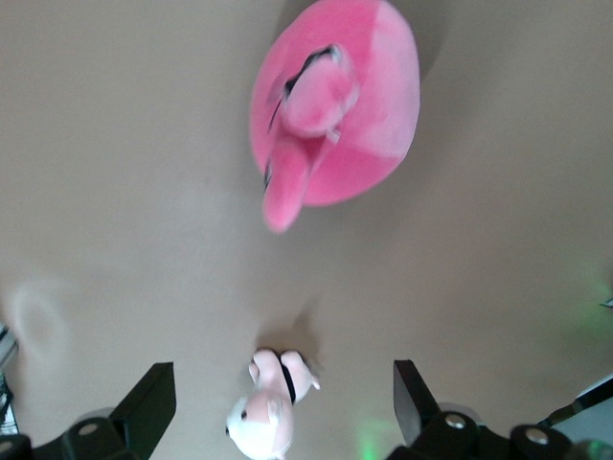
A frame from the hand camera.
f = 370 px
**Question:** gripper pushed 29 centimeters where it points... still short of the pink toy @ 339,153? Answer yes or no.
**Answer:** no

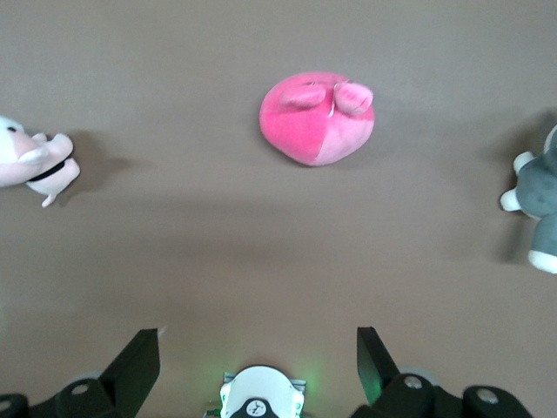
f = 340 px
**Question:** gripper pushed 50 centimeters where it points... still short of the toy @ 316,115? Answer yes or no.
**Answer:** no

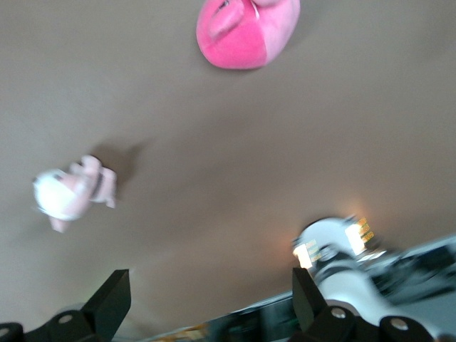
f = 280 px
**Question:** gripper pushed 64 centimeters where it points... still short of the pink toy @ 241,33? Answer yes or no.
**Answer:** no

